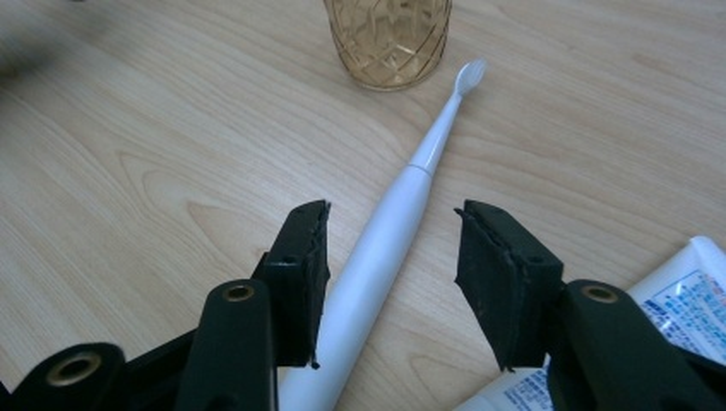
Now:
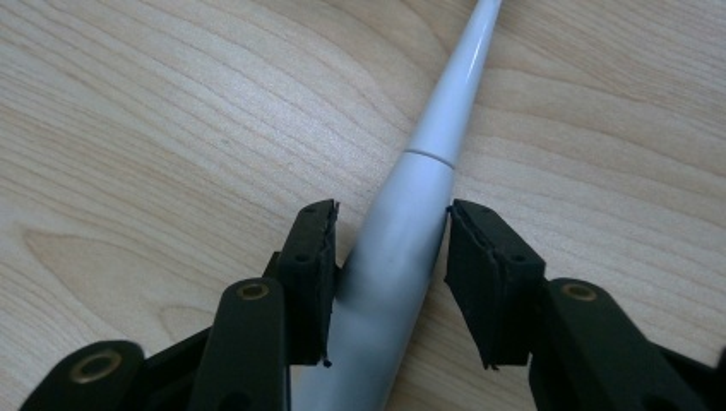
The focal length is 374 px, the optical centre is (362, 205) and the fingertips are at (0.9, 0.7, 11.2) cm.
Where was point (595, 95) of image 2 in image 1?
[519, 152]
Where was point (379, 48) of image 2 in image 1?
[400, 123]
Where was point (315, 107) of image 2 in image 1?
[362, 150]
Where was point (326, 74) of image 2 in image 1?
[370, 134]
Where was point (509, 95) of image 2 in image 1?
[470, 149]
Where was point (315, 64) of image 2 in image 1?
[365, 129]
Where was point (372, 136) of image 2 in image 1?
[393, 166]
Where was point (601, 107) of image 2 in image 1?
[523, 158]
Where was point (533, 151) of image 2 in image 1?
[482, 178]
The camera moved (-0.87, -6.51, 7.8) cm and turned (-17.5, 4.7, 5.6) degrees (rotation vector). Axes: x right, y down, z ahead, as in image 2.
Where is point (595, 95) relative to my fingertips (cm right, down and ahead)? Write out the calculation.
Same point in image 1: (519, 152)
Lens distortion: small
With the camera's turn undone = (519, 152) rotated by (17.5, -4.7, -5.6) degrees = (486, 15)
Parallax in x = 486 − 595 = -109 px
Pixels from centre = 486 − 362 = 124 px
Depth = (focal length × move right − pixels from centre × move ahead) / parallax = (374 × (-0.87) − 124 × 7.8) / (-109) = (-325.38 − 967.2) / (-109) = -1292.58 / (-109) = 11.9 cm
Right of the camera = (x − centre x) × depth / focal length = (595 − 362) × 11.9 / 374 = 7.4 cm
Down from the camera = (y − centre y) × depth / focal length = (95 − 205) × 11.9 / 374 = -3.5 cm
Offset = (right, down, depth) − fingertips = (7.4, -3.5, 11.9) − (0.9, 0.7, 11.2) = (6.5, -4.2, 0.7) cm
Between the fingers? no
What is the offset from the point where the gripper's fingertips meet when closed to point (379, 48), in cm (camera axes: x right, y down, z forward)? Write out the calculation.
Same point in image 1: (400, 123)
Lens distortion: small
With the camera's turn undone = (400, 123) rotated by (17.5, -4.7, -5.6) degrees = (357, -11)
Parallax in y = -11 − 48 = -59 px
Pixels from centre = -11 − 205 = -216 px
Depth = (focal length × move down − pixels from centre × move ahead) / parallax = (374 × (-6.51) − (-216) × 7.8) / (-59) = (-2434.74 − (-1684.8)) / (-59) = -749.94 / (-59) = 12.7 cm
Right of the camera = (x − centre x) × depth / focal length = (379 − 362) × 12.7 / 374 = 0.6 cm
Down from the camera = (y − centre y) × depth / focal length = (48 − 205) × 12.7 / 374 = -5.3 cm
Offset = (right, down, depth) − fingertips = (0.6, -5.3, 12.7) − (0.9, 0.7, 11.2) = (-0.3, -6.0, 1.5) cm
Between the fingers? no
